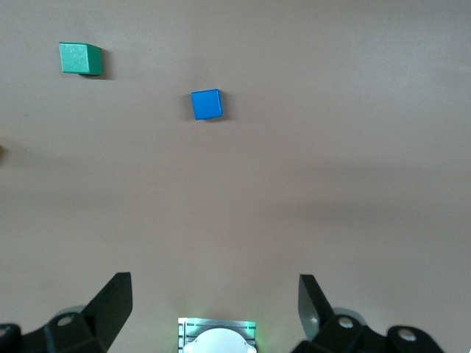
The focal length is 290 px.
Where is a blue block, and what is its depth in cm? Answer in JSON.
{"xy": [207, 101], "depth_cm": 51.1}
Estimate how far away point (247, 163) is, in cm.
59.5
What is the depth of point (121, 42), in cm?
52.7
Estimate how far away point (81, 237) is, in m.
0.64
